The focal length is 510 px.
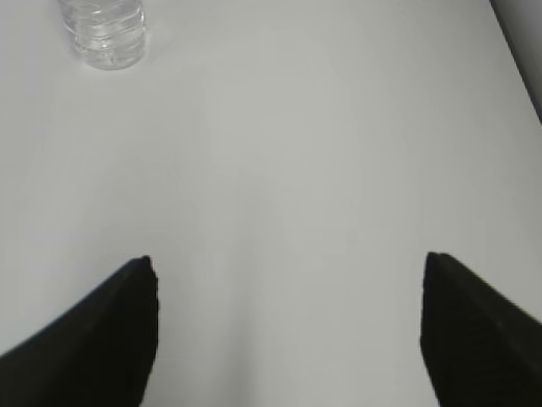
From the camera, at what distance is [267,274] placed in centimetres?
37.0

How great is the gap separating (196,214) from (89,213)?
77mm

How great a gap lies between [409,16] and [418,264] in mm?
299

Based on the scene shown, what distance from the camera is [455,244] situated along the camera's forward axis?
39.4cm

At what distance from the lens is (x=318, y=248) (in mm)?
384

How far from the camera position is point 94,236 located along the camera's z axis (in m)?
0.38

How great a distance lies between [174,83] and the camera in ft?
1.52

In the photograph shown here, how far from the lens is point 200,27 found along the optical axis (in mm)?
506

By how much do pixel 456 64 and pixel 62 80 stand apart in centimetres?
37.4

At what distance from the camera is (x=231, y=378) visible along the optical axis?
330 mm

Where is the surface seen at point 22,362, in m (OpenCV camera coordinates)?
(-0.038, 0.024, 0.081)

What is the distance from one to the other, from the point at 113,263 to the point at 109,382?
28.2 cm

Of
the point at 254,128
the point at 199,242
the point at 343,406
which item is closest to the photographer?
the point at 343,406

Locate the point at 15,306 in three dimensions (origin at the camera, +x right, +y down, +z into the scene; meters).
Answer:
(-0.166, 0.067, 0.346)

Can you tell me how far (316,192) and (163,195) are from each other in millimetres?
120

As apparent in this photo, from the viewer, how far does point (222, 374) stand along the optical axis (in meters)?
0.33

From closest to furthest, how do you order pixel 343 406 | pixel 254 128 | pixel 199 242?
pixel 343 406, pixel 199 242, pixel 254 128

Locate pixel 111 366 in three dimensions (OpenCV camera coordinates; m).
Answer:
(-0.029, 0.030, 0.097)

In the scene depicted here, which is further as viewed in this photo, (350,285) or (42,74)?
(42,74)

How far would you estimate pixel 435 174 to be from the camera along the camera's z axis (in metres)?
0.43

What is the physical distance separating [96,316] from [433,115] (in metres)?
0.43

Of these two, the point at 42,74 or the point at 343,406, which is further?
the point at 42,74
